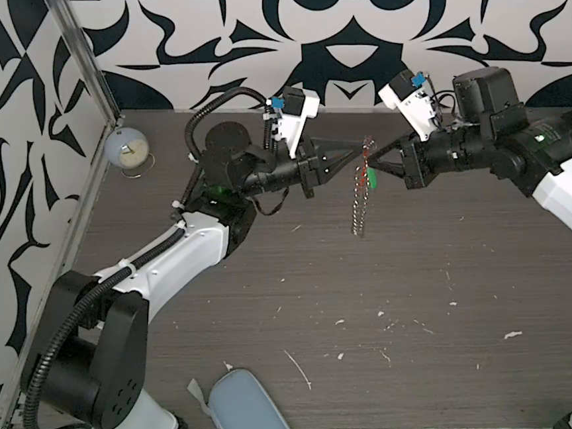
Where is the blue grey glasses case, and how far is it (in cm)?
(252, 420), 76.9 cm
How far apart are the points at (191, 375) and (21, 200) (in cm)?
45.9
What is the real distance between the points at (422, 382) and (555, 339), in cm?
25.3
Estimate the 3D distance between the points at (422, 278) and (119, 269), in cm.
61.7
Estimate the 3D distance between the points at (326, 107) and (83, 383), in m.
0.93
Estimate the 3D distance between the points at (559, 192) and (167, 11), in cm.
87.9
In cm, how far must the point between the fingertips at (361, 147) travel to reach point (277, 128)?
13.0
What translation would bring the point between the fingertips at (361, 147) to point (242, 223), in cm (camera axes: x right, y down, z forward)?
-16.2, 10.3, -7.5
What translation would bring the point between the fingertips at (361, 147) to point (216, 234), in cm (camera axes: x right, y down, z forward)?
-18.5, 11.1, -12.3
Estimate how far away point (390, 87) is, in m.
0.67
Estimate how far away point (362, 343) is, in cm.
88.1
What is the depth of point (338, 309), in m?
0.92
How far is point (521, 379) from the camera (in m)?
0.84
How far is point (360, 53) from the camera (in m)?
1.16
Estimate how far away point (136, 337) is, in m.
0.47
